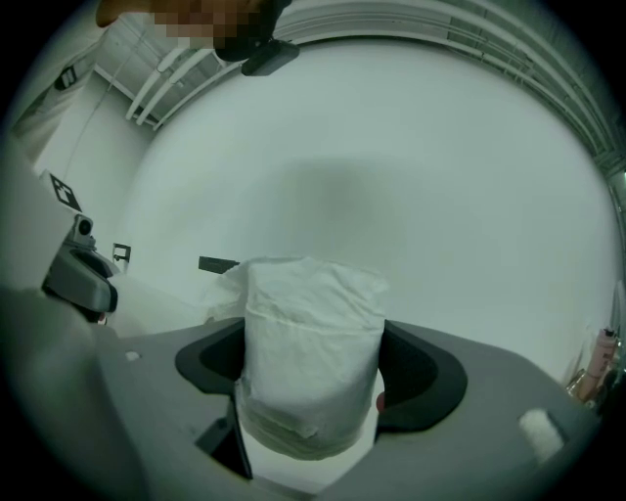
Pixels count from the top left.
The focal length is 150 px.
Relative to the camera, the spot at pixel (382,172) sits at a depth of 250mm.
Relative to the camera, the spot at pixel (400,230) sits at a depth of 226mm.
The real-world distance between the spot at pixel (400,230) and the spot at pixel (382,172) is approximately 119mm.
